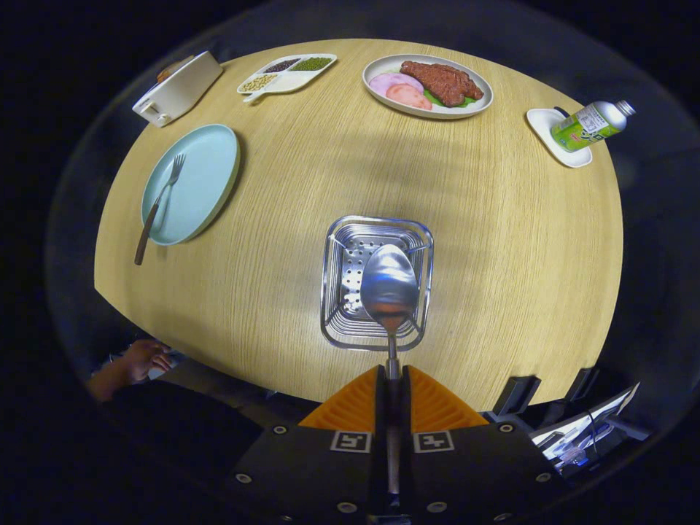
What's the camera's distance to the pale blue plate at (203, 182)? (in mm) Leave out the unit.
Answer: 288
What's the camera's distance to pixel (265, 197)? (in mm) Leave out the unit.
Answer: 285
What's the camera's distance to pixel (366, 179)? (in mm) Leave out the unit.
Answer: 268
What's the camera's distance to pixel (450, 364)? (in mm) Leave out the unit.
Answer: 257
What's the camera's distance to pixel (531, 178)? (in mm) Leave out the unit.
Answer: 236
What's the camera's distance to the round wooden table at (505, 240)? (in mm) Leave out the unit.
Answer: 244
